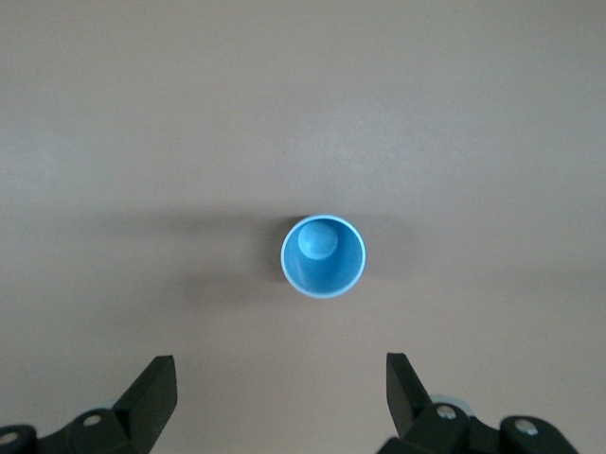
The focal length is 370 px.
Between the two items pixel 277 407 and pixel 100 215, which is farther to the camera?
pixel 277 407

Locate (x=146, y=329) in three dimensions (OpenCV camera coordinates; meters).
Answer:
(-0.201, 0.128, 0.460)

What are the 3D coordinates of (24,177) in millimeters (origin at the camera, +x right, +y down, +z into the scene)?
(-336, -61, 433)

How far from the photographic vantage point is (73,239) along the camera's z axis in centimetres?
44.4

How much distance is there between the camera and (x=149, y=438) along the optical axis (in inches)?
4.87

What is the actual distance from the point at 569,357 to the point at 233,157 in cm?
49.4

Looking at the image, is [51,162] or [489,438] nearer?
[489,438]

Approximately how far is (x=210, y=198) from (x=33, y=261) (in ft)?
0.771

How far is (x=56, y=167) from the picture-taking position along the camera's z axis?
1.417ft

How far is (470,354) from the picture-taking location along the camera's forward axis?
1.531 feet

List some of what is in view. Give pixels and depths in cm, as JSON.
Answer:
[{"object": "cup", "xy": [322, 257], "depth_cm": 44.7}]

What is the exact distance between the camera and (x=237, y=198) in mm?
438

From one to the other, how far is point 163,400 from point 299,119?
351mm

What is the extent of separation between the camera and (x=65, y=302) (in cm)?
45.4

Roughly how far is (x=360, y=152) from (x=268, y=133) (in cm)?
11.0

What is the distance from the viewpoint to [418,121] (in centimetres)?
42.7

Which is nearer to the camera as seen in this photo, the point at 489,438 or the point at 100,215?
the point at 489,438

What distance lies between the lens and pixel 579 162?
17.07 inches
